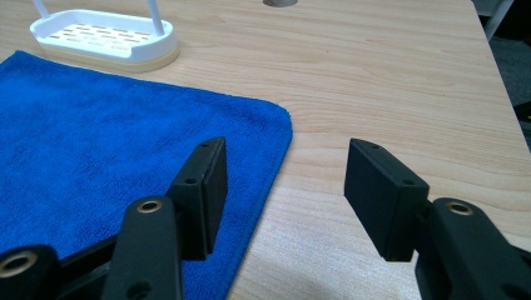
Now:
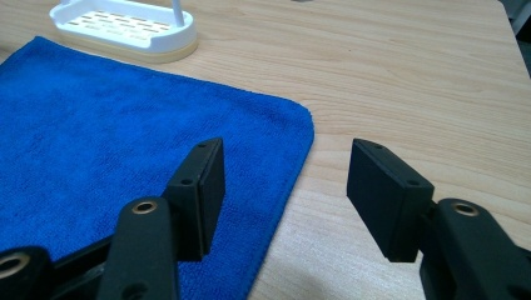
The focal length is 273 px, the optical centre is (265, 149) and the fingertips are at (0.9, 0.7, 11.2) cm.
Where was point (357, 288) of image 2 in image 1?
[335, 278]
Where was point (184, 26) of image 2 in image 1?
[164, 35]
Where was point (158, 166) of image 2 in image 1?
[140, 172]
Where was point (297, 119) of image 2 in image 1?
[275, 119]
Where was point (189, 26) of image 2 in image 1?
[169, 35]
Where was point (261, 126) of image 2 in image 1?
[240, 128]
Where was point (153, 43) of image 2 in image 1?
[134, 52]
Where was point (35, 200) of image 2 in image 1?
[16, 211]
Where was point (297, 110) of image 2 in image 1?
[275, 111]
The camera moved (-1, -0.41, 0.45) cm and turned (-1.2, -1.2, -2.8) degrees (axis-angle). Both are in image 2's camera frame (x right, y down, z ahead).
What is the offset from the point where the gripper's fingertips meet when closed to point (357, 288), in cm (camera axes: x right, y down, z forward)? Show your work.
Match in image 1: (335, 278)
Lens distortion: small
Corrected for the turn = (335, 278) rotated by (1.2, 1.2, 2.8) degrees = (334, 275)
Disparity in x = 334 - 357 = -23 px
Pixels from centre = 334 - 265 = 69 px
Depth = (focal length * move right - pixels from centre * move ahead) / disparity = (273 * (-1) - 69 * 0.45) / (-23) = (-273 - 31.05) / (-23) = -304.05 / (-23) = 13.2 cm
Right of the camera = (x - centre x) * depth / focal length = (357 - 265) * 13.2 / 273 = 4.4 cm
Down from the camera = (y - centre y) * depth / focal length = (288 - 149) * 13.2 / 273 = 6.7 cm
From the fingertips = (right, down, depth) - fingertips = (4.4, 6.7, 13.2) - (0.9, 0.7, 11.2) = (3.5, 6.0, 2.0) cm
Would closing now pinch that exact spot? no
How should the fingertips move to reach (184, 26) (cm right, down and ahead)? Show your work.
Match in image 1: (164, 35)
Lens distortion: small
Corrected for the turn = (164, 35) rotated by (1.2, 1.2, 2.8) degrees = (175, 24)
Disparity in x = 175 - 184 = -9 px, too small to triangulate
Depth ≈ 25.8 cm
Right of the camera = (x - centre x) * depth / focal length = (184 - 265) * 25.8 / 273 = -7.7 cm
Down from the camera = (y - centre y) * depth / focal length = (26 - 149) * 25.8 / 273 = -11.6 cm
From the fingertips = (right, down, depth) - fingertips = (-7.7, -11.6, 25.8) - (0.9, 0.7, 11.2) = (-8.6, -12.3, 14.6) cm
Would closing now pinch that exact spot? no
